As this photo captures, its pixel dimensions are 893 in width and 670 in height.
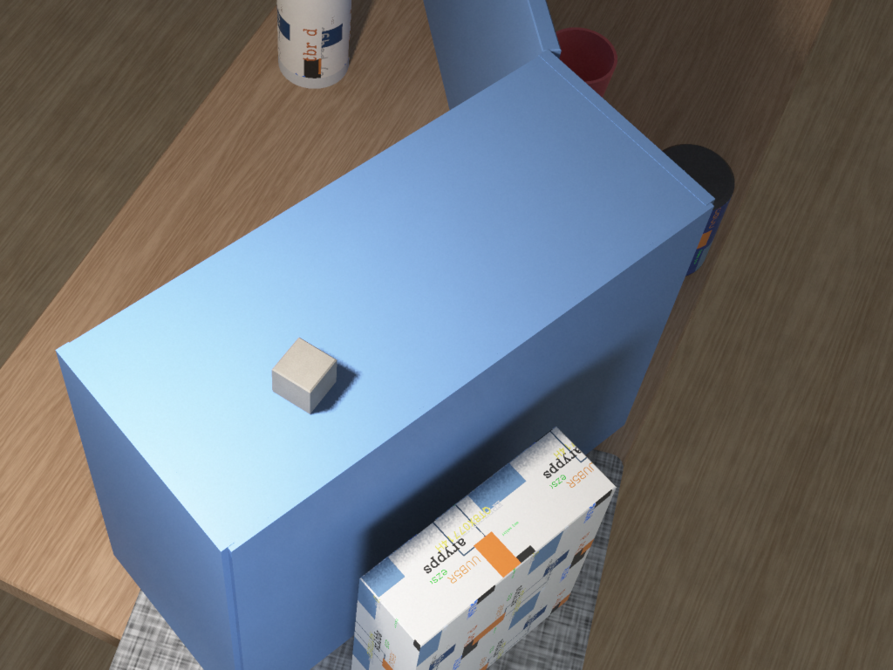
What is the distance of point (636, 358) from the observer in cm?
109.6

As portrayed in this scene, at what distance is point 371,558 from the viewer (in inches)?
39.07

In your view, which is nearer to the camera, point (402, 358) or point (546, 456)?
point (402, 358)

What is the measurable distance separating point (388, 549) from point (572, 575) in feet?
0.508

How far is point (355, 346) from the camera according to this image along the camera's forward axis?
875 mm

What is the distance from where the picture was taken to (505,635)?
3.462ft

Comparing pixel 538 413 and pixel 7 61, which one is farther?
pixel 7 61

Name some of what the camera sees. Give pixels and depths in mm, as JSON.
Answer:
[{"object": "box", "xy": [484, 565], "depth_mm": 918}]

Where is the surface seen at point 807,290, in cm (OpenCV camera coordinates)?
(62.1, -7.6, 245.5)

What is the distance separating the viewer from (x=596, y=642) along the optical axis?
6.858 ft

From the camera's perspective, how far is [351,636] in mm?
1100

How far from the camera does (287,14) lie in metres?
1.315

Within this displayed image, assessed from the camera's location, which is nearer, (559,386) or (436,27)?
(559,386)

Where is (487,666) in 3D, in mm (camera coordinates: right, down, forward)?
(32, 253, 1094)

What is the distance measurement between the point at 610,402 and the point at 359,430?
1.123 feet

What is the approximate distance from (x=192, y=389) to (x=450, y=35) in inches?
23.64

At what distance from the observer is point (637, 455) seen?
7.409 ft

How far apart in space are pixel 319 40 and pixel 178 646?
1.883ft
